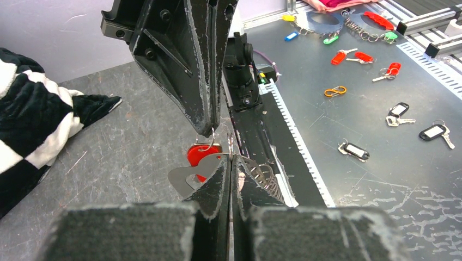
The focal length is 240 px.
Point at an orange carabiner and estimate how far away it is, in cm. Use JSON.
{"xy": [331, 92], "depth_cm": 55.1}
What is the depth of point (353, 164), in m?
0.438
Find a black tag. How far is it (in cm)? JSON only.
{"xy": [400, 109], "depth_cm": 48.7}
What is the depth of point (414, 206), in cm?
37.7
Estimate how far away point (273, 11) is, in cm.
81.2
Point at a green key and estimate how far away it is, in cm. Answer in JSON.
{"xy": [328, 41], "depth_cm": 66.2}
